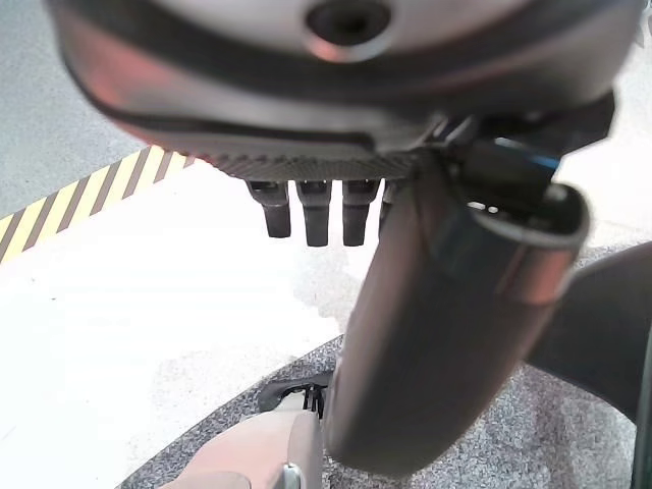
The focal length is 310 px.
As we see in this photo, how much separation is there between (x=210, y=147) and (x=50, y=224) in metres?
0.75

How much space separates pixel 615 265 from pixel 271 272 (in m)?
0.48

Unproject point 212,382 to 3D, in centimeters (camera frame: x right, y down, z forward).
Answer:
(-21.8, 21.3, 52.2)

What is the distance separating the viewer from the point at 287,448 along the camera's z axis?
9.21 inches

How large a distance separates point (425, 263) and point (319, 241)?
0.12 m

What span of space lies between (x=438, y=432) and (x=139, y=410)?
582 millimetres

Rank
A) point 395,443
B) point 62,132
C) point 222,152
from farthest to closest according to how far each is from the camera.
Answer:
point 62,132 > point 395,443 > point 222,152

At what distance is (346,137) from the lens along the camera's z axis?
61 mm

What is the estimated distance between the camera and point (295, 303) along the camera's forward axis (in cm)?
56.4

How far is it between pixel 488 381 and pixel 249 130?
0.08 metres

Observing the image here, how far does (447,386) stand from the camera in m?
0.08

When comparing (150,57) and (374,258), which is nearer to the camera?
(150,57)

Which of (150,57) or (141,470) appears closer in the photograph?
(150,57)

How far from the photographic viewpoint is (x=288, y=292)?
569 mm

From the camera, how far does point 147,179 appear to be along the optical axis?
624mm

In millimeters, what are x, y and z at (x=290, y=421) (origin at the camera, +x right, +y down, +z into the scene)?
(-48, 155, 291)

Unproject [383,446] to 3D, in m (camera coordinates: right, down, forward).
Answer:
(0.013, 0.059, 0.095)

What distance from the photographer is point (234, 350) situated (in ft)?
1.76

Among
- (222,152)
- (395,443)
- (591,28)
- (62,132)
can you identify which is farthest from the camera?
(62,132)

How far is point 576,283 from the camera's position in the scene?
1.091 ft

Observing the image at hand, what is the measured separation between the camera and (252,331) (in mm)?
547

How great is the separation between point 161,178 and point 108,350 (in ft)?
1.10

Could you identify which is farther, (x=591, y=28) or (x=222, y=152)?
(x=222, y=152)
